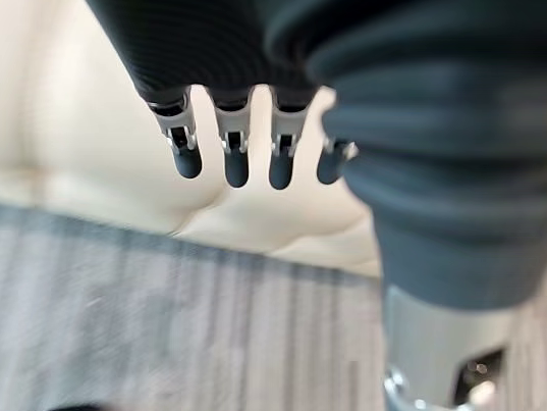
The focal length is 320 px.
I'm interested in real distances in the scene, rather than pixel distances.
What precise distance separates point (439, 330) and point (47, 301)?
24.67 inches

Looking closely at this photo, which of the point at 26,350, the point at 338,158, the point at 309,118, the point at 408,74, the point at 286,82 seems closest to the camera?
the point at 408,74

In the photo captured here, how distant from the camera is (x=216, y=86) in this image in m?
0.086

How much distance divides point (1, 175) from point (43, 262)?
22.4cm

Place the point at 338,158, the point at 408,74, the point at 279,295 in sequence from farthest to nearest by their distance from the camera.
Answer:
the point at 279,295 > the point at 338,158 > the point at 408,74

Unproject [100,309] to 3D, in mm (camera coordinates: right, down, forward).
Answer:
(-298, 180, 549)

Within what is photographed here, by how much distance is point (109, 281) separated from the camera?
0.564 m

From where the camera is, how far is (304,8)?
0.054 metres

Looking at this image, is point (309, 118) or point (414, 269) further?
point (309, 118)

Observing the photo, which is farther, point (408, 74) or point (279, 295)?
point (279, 295)

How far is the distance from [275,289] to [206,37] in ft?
2.176

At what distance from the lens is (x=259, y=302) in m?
0.672

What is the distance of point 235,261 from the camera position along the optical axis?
671mm

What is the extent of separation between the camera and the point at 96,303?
21.61 inches

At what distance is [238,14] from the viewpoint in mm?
64

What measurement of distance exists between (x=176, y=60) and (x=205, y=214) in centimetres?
37.1

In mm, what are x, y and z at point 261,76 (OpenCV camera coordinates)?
(-3, -32, 83)

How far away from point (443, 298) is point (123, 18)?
83 millimetres

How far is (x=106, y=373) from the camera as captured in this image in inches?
20.80

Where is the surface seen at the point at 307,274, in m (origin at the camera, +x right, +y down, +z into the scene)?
(0.079, 0.165, 0.741)

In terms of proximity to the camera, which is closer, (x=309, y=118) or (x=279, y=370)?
(x=309, y=118)

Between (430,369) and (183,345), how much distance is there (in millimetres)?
599

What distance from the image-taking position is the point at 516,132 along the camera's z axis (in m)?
0.046
